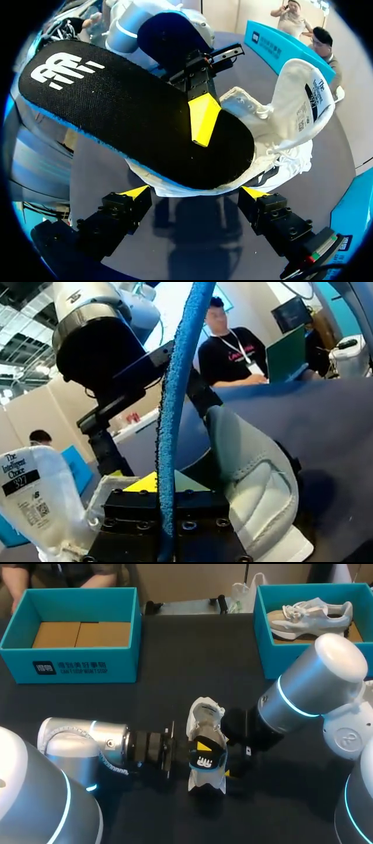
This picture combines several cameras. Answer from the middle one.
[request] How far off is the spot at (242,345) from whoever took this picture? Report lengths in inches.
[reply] 46.5 in
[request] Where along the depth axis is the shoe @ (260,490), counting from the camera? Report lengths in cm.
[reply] 9.0 cm
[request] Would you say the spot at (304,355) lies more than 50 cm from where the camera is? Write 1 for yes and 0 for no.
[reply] 1
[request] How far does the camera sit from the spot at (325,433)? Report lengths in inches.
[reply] 7.4 in
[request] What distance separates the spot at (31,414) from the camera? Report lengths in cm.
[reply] 189.8 cm
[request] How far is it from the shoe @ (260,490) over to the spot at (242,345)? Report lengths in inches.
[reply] 50.4 in
